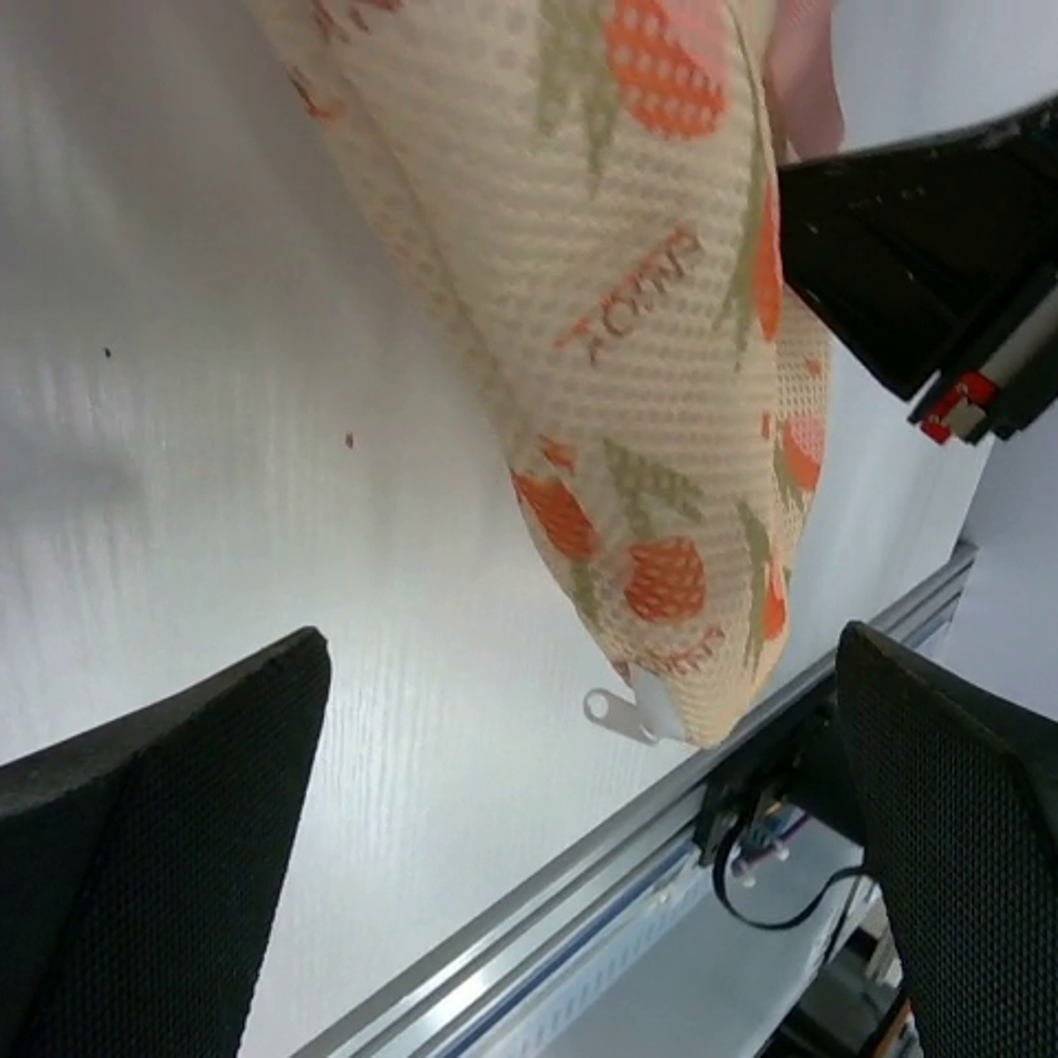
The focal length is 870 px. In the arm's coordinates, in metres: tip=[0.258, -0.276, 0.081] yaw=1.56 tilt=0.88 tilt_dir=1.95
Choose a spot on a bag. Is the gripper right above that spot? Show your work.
Bag: at (638, 331)
Where the gripper would land: (327, 497)
Offset right in the image ~ 0.011 m
Offset up in the image ~ 0.053 m
Image right, in the arm's axes = (cos(yaw), sin(yaw)) = (cos(1.56), sin(1.56)) = (0.011, 1.000)
Image up, in the arm's axes = (-sin(yaw), cos(yaw)) = (-1.000, 0.011)
Move = offset right * image right + offset up * image up = 0.011 * (0.011, 1.000) + 0.053 * (-1.000, 0.011) = (-0.053, 0.012) m
Goal = tip + move = (0.258, -0.276) + (-0.053, 0.012) = (0.205, -0.264) m
Length of the move = sqrt((-0.053)**2 + 0.012**2) = 0.054 m
Lined up (within 0.02 m)? 0.054 >= 0.02, so no
